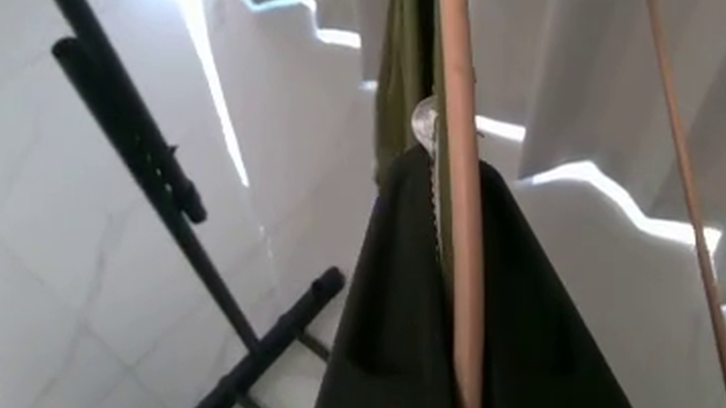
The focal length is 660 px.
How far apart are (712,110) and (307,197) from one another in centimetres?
73.6

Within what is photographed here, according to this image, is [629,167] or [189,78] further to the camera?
[189,78]

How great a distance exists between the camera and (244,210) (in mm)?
1306

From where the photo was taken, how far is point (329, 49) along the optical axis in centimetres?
150.4

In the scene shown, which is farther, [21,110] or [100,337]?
[21,110]

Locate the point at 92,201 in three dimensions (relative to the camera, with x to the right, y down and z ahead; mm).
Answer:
(-548, -5, 1345)

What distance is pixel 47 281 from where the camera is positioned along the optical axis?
1257mm

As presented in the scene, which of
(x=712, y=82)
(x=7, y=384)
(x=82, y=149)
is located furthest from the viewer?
(x=82, y=149)

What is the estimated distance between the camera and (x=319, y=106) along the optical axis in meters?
1.424

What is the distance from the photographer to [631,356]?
1.097 m

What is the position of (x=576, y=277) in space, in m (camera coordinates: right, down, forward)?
(0.390, 0.132, 1.181)

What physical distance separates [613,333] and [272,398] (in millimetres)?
592

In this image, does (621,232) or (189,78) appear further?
(189,78)

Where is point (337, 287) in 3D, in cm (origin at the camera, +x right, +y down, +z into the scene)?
(-4.4, 15.0, 120.3)

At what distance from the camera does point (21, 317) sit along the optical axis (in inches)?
48.06

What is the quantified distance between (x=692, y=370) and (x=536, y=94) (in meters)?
0.534

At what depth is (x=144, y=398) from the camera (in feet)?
3.699

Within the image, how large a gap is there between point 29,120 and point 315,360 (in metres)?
0.863

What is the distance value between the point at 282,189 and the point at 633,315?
698mm

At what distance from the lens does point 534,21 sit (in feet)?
3.509

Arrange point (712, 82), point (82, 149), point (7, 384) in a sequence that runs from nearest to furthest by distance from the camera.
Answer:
point (712, 82) → point (7, 384) → point (82, 149)

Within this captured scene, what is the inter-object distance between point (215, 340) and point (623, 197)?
2.614 feet

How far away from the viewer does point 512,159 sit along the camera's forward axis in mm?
1307
